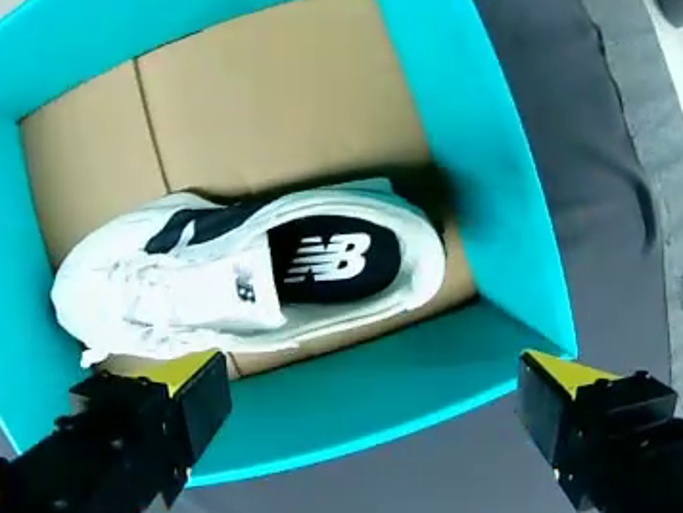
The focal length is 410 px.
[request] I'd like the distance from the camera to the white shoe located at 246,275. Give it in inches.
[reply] 8.3
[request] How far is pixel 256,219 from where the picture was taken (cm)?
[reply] 21.5
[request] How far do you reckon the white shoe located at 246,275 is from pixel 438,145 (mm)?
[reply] 168
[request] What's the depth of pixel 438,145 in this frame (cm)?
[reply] 28.2
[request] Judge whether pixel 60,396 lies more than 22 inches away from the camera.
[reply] no
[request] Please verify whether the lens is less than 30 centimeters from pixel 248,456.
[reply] yes
